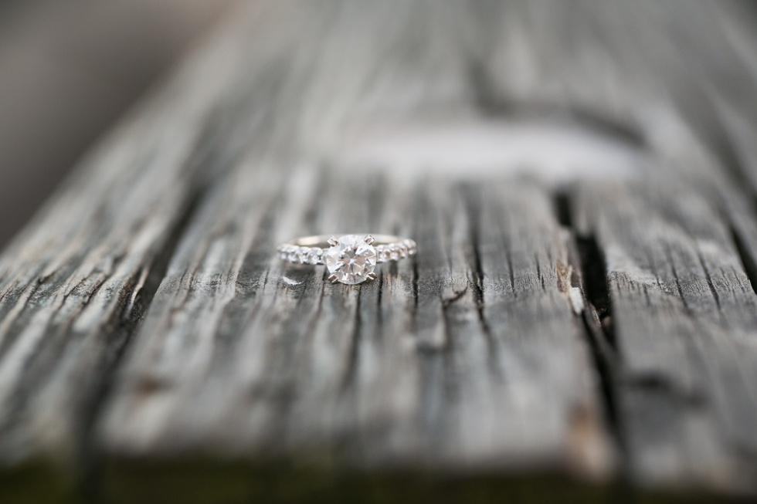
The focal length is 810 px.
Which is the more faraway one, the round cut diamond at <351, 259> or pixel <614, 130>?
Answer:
pixel <614, 130>
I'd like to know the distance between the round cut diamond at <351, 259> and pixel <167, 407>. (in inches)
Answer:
1.6 inches
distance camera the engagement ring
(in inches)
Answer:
4.7 inches
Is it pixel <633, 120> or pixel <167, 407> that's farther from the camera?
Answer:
pixel <633, 120>
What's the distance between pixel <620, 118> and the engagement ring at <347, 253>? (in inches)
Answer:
3.0 inches
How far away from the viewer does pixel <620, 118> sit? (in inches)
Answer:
6.4 inches
